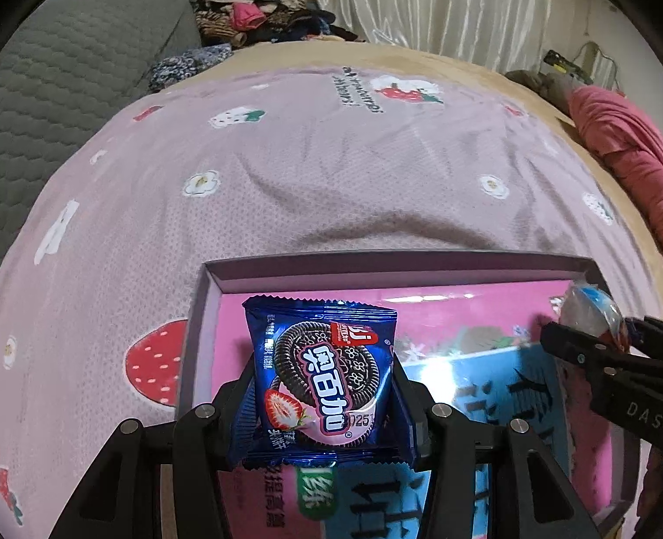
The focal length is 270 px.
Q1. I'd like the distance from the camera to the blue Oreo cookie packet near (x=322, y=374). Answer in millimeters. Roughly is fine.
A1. ~93 mm

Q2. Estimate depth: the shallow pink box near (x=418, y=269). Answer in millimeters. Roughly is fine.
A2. ~155 mm

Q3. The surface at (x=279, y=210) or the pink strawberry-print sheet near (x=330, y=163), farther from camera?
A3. the pink strawberry-print sheet near (x=330, y=163)

